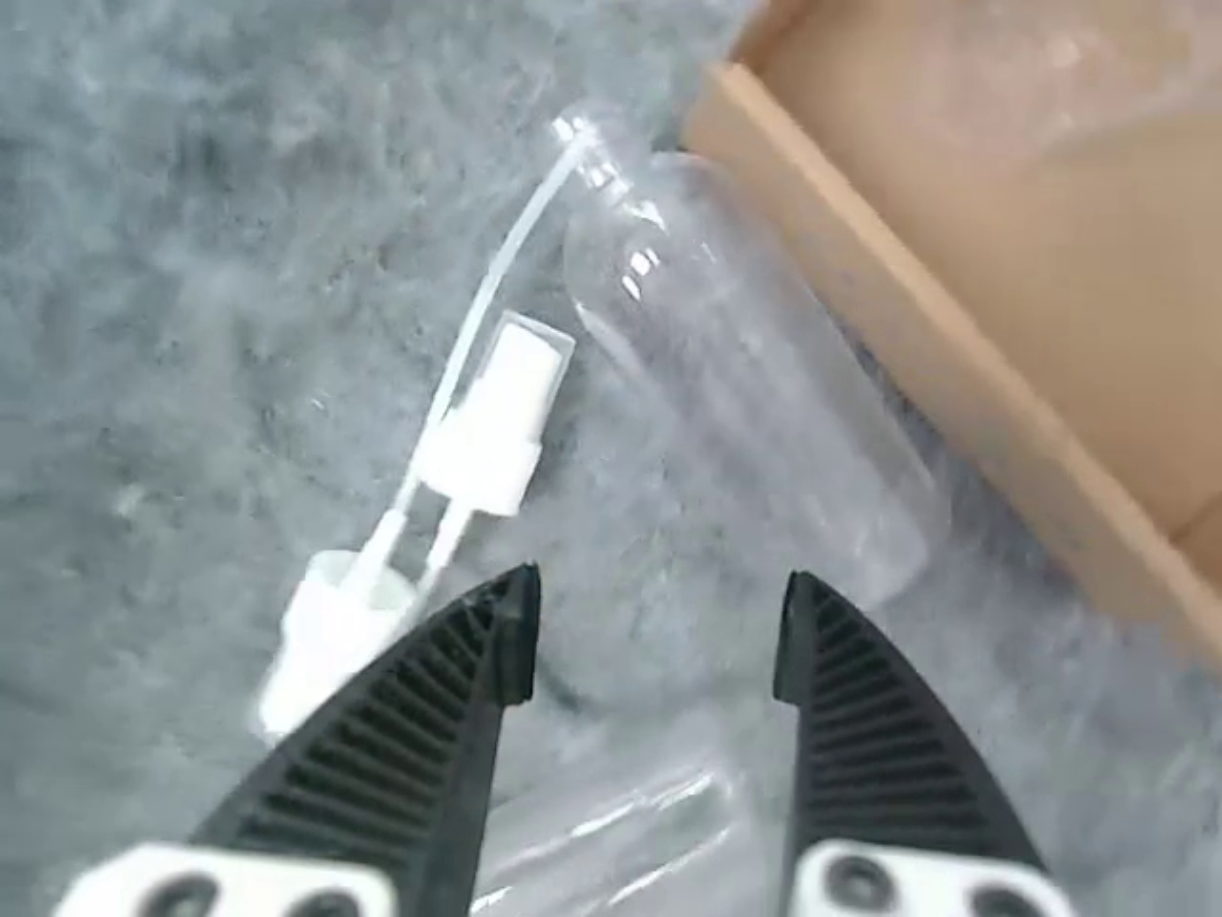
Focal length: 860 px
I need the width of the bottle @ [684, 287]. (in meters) I'd put it at 0.048 m.
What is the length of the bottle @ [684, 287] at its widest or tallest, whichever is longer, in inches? It measures roughly 5.6 in.
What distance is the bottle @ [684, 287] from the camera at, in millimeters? Close to 209 mm.
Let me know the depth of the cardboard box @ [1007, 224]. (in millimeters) That's 215 mm.
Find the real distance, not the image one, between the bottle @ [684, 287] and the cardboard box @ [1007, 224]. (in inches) Looks like 3.3 in.
